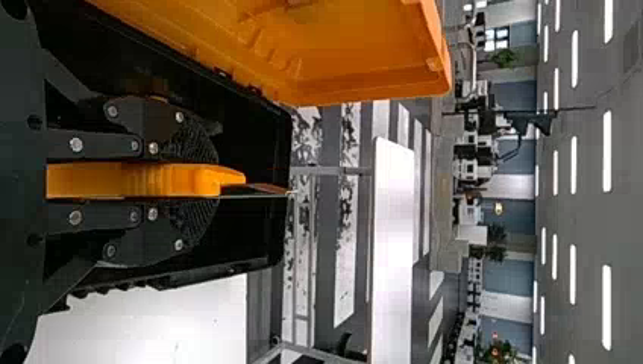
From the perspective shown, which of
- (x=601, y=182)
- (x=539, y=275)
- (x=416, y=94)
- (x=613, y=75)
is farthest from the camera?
(x=539, y=275)

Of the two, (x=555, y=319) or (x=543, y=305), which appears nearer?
(x=555, y=319)

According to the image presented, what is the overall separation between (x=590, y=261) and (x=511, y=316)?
724.1cm

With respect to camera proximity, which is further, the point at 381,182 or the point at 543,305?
the point at 543,305

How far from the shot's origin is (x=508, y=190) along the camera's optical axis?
1210.1cm

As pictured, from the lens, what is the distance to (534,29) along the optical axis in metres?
11.152

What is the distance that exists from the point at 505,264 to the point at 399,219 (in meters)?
13.000

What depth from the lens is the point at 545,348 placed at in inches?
373.44

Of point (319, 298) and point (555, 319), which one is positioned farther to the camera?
point (555, 319)

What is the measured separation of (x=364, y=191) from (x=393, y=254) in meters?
1.840

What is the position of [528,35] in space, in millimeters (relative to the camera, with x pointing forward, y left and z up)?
(11256, -7148, 5016)

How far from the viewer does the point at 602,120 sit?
5425 mm

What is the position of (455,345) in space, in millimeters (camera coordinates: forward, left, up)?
(9082, -3730, -4586)

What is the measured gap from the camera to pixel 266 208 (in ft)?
1.250

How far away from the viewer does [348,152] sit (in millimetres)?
2773

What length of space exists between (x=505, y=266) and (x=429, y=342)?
7.062 metres

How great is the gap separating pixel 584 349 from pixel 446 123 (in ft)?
16.163

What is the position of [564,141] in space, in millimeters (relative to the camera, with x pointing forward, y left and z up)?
(8005, -5976, 953)

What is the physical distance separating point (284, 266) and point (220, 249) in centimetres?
169.6

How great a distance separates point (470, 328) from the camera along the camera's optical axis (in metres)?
10.476

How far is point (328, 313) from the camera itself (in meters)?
2.506

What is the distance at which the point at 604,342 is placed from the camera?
5.079m

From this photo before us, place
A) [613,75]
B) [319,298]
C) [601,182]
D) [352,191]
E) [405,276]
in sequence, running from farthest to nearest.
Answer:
1. [601,182]
2. [613,75]
3. [352,191]
4. [319,298]
5. [405,276]
